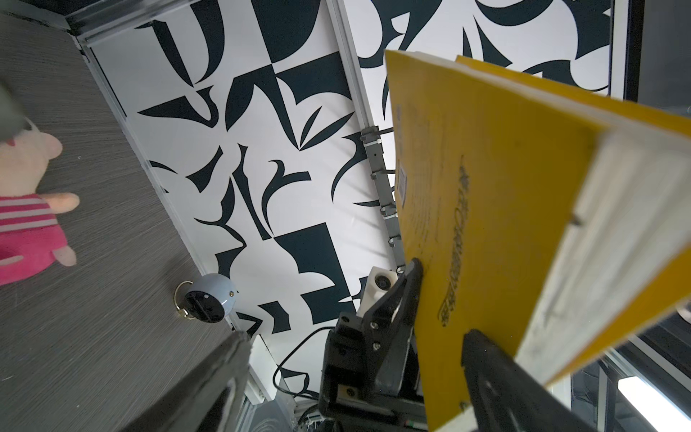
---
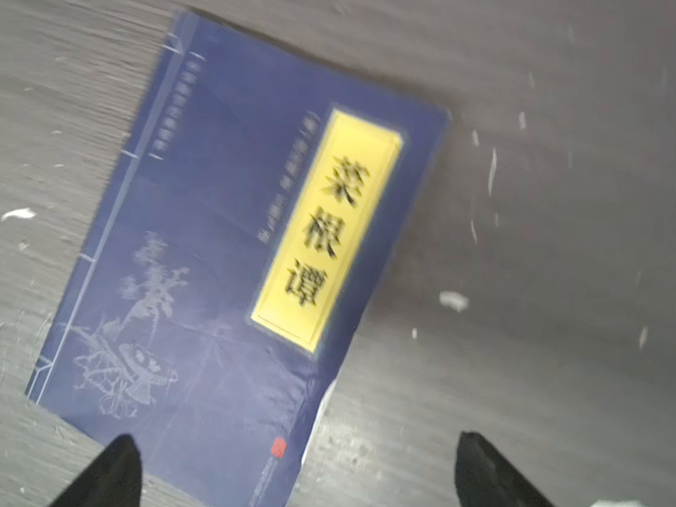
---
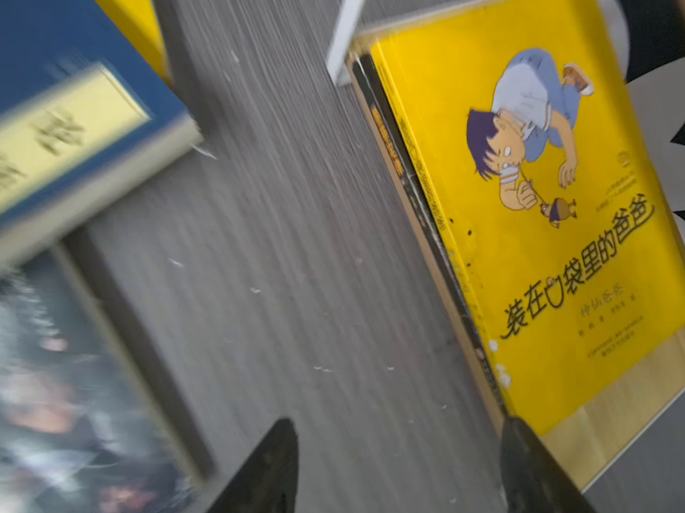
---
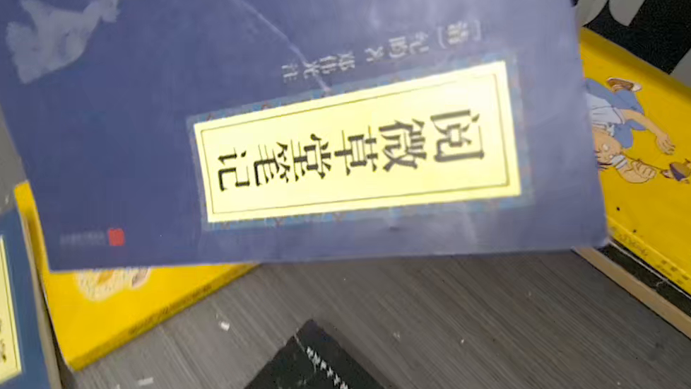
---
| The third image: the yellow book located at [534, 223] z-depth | 223 millimetres |
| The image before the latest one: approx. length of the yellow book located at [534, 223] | 218 millimetres |
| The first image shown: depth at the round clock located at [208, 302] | 454 millimetres |
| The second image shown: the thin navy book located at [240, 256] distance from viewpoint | 181 millimetres |
